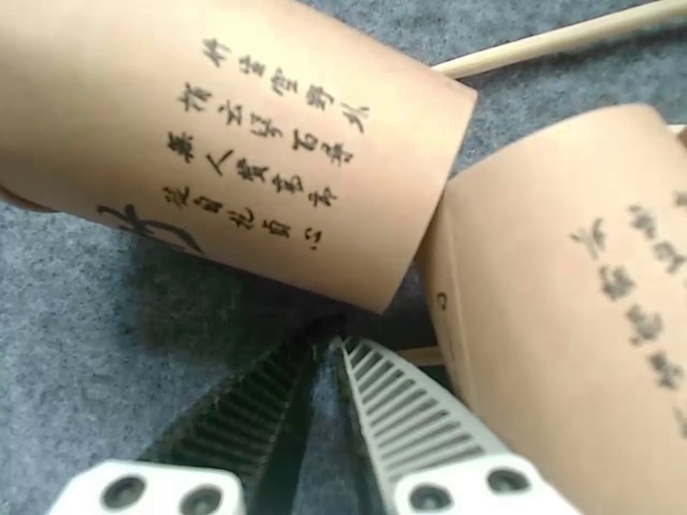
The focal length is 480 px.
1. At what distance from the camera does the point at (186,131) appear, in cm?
8.0
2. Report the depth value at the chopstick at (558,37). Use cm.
13.0
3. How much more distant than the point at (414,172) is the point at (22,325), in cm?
7.0
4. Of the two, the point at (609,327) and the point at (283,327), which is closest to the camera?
point at (609,327)
